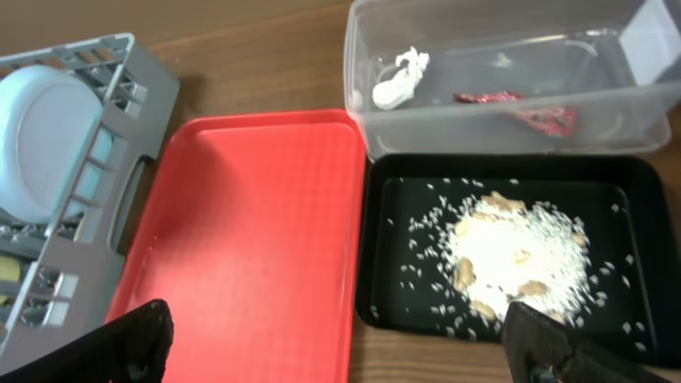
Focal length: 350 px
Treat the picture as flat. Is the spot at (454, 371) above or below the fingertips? below
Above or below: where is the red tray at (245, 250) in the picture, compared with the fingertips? above
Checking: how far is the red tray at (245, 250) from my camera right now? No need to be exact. ~42 centimeters
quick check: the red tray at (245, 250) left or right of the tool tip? left
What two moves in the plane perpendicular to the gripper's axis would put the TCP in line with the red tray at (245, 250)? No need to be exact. 11 centimeters to the left, 17 centimeters down
